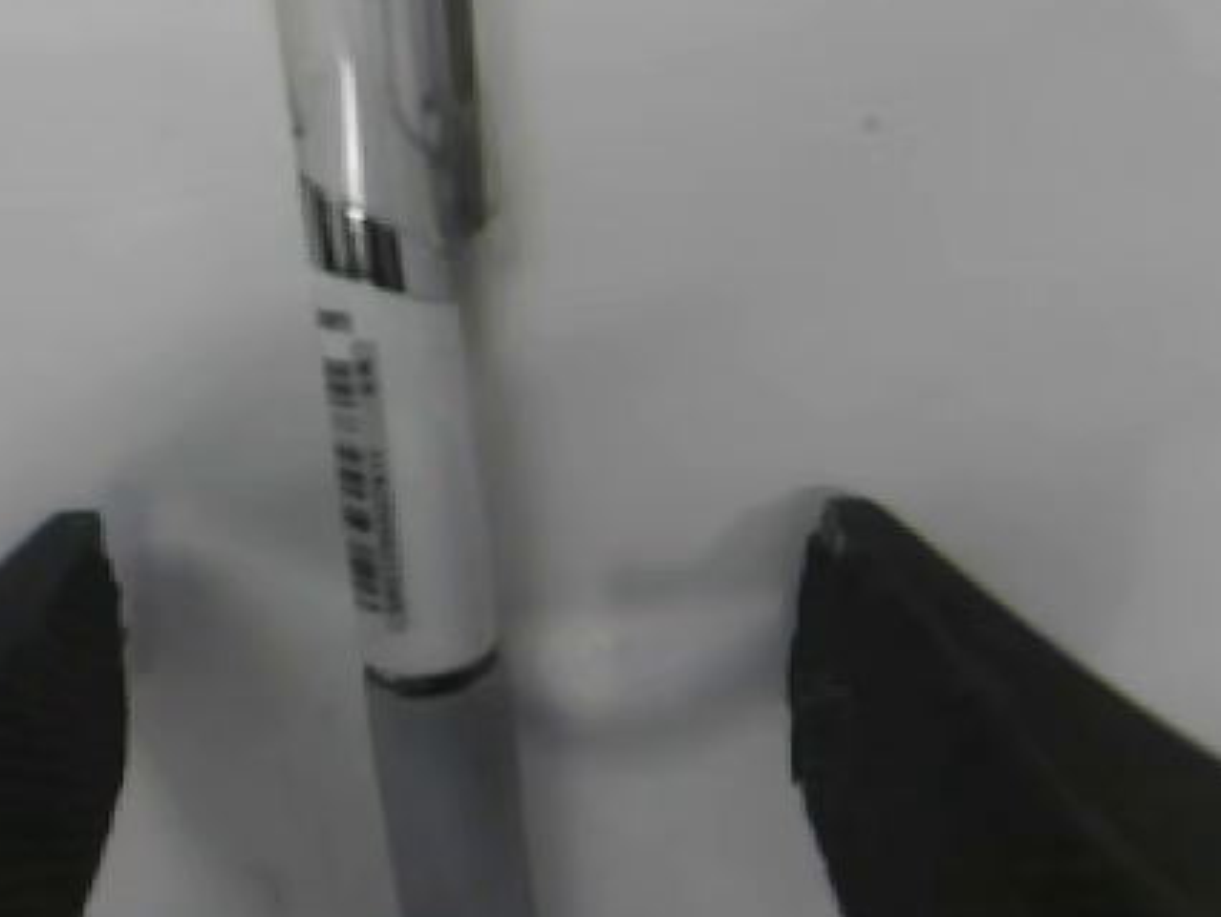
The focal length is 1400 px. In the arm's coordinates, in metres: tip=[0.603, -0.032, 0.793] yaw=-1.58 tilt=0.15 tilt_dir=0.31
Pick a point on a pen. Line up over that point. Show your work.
Pen: pixel (388, 339)
Going straight down, the gripper lands at: (451, 548)
Gap right in the image ≈ -0.005 m
Gap up in the image ≈ 0.021 m
Image right, in the arm's axes = (cos(yaw), sin(yaw)) = (cos(-1.58), sin(-1.58)) = (-0.009, -1.000)
Image up, in the arm's axes = (-sin(yaw), cos(yaw)) = (1.000, -0.009)
Move = gap right × image right + gap up × image up = -0.005 × (-0.009, -1.000) + 0.021 × (1.000, -0.009) = (0.021, 0.005) m
New position = tip + move = (0.603, -0.032) + (0.021, 0.005) = (0.624, -0.027) m
Distance to move = √(0.021² + 0.005²) = 0.022 m
Lined up before moving (within 0.02 m)? 0.022 ≥ 0.02, so no
